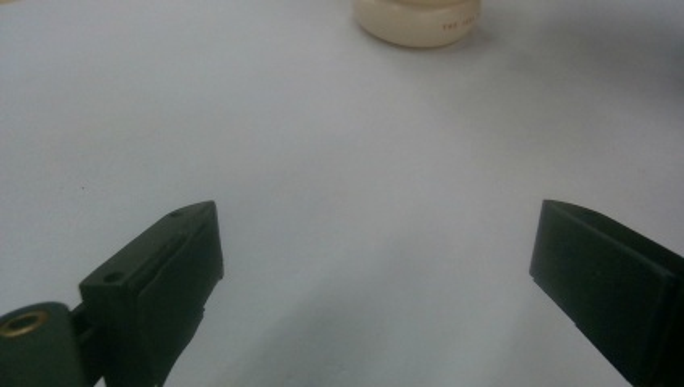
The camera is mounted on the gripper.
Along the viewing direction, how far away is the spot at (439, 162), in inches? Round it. roughly 8 inches
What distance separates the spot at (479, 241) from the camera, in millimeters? roughly 163 millimeters
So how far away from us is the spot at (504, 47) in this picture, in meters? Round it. roughly 0.27 meters
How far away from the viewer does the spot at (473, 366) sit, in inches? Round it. roughly 5 inches
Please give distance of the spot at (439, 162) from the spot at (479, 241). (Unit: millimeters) roughly 51 millimeters
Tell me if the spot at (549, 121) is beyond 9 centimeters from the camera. yep
